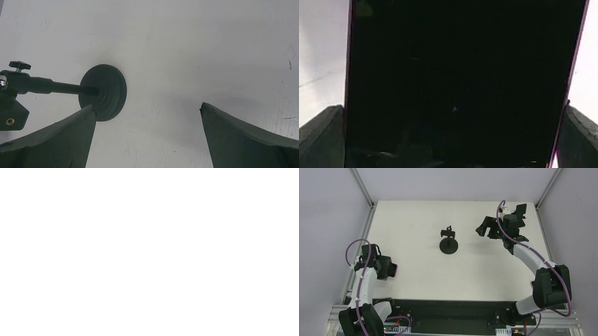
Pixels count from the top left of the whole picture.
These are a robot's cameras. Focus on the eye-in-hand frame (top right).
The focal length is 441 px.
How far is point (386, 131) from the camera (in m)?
0.142
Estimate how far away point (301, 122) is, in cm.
20.0
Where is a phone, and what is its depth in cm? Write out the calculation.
Position in the image: (478, 15)
Endpoints: (351, 5), (581, 27)
Span in pixels = √((581 − 351)² + (27 − 5)²) = 231 px
Physical span ≈ 6.8 cm
Distance = focal length × physical span ÷ span in pixels = 441 × 6.8 ÷ 231 = 13.0 cm
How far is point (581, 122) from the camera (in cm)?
12.6
